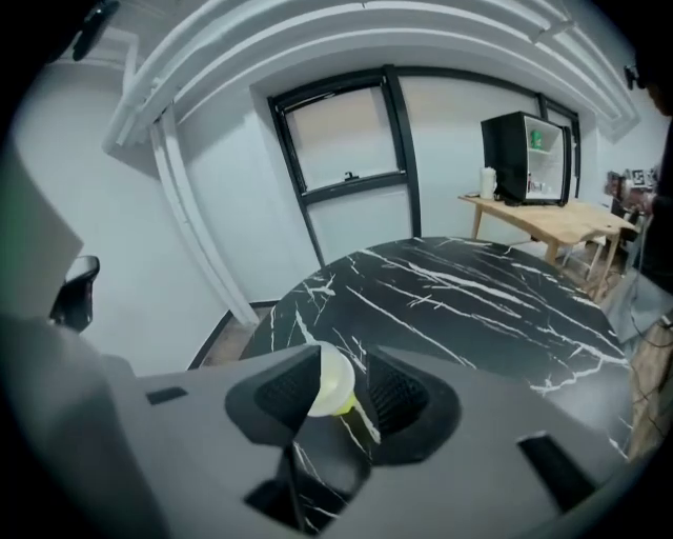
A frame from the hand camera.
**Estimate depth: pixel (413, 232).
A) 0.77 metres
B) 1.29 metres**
B

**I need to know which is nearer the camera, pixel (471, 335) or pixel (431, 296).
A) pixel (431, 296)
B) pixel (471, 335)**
B

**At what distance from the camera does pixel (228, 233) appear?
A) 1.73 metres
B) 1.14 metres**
B

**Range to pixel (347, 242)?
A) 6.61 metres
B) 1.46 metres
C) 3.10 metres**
B

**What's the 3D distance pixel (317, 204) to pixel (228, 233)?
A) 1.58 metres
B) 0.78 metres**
B

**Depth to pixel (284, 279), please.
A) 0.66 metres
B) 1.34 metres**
B

